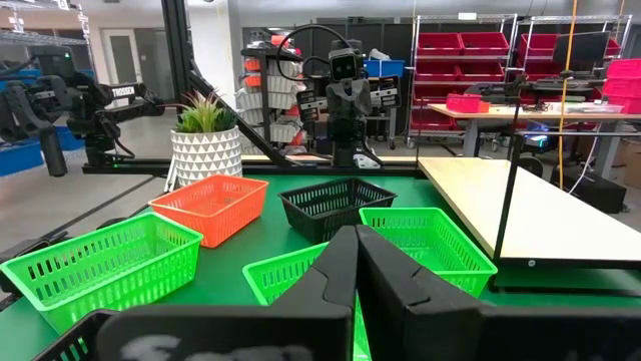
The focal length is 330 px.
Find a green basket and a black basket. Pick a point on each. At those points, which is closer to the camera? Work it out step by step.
Green basket: pixel (81, 276), depth ≈ 36.0 cm
Black basket: pixel (322, 206), depth ≈ 54.7 cm
Comparison: 36.0 < 54.7
Closer to the camera: green basket
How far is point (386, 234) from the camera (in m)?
0.44
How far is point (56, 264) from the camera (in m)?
0.34
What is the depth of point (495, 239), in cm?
38.5
